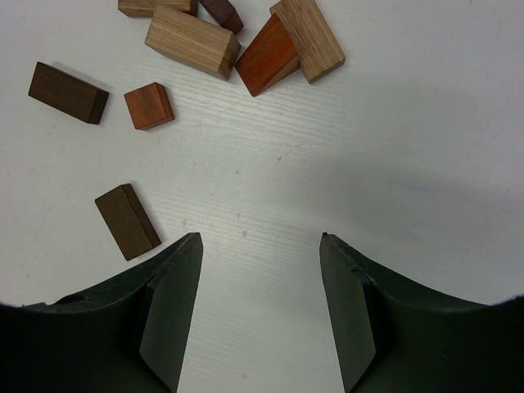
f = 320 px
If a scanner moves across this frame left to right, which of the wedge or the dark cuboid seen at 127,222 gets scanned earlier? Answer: The dark cuboid.
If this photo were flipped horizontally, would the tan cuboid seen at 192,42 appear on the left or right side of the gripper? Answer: Right.
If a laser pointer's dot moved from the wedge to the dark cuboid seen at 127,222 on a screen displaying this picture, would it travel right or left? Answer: Left.
